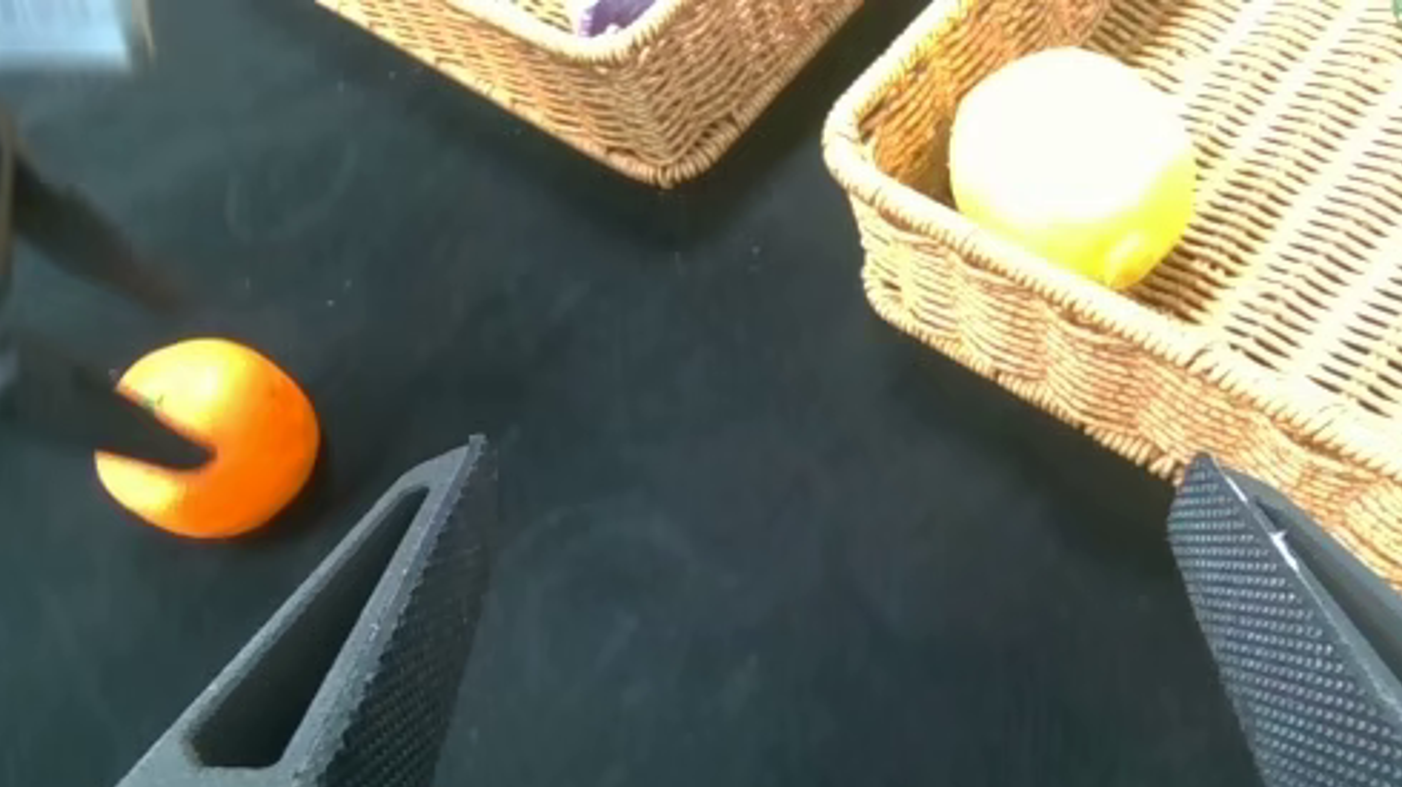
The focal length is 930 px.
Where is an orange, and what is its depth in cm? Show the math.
Pixel: (210, 384)
Endpoints: (181, 534), (242, 346)
Apparent size = sqrt((242 - 181)^2 + (534 - 346)^2) = 198 px
True size ≈ 7.2 cm
Distance from the camera = focal length * true size / apparent size = 930 * 7.2 / 198 = 33.8 cm
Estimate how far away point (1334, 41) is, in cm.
31.2
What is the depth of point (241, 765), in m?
0.079
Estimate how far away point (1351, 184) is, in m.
0.291
